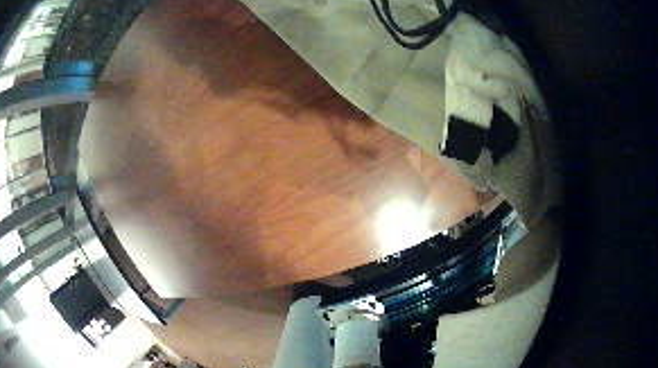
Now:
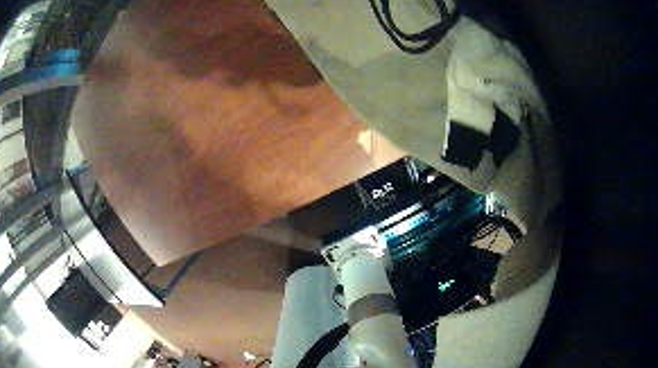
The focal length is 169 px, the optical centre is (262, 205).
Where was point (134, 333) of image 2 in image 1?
[135, 335]
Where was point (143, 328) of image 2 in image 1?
[144, 332]
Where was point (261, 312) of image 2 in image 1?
[262, 333]
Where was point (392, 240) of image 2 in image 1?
[390, 305]
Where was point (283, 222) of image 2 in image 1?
hidden
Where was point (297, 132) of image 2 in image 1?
[296, 215]
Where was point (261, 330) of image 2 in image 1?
[260, 350]
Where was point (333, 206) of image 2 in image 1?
hidden
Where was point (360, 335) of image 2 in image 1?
out of view
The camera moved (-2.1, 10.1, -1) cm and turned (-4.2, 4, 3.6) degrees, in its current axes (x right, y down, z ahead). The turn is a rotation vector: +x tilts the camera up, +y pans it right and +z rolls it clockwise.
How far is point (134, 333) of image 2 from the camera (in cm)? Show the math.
Same point in image 1: (135, 335)
Lens distortion: too large to triangulate
Estimated depth ~ 334.6 cm
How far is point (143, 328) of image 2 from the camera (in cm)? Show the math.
Same point in image 1: (144, 332)
Lens distortion: too large to triangulate
Estimated depth ~ 371.0 cm
